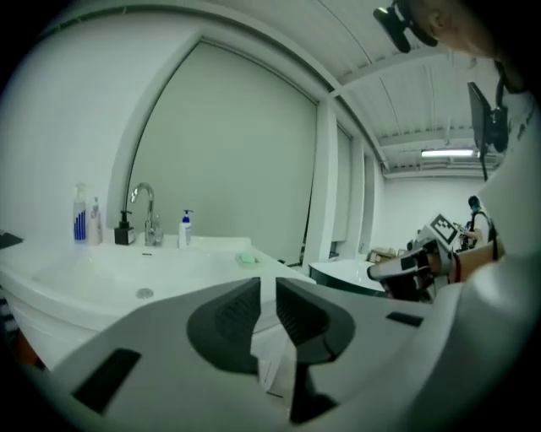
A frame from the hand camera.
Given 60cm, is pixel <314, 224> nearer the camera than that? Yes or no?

No

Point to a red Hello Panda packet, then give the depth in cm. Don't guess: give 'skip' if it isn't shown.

skip

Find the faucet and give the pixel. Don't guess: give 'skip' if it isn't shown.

<150, 208>

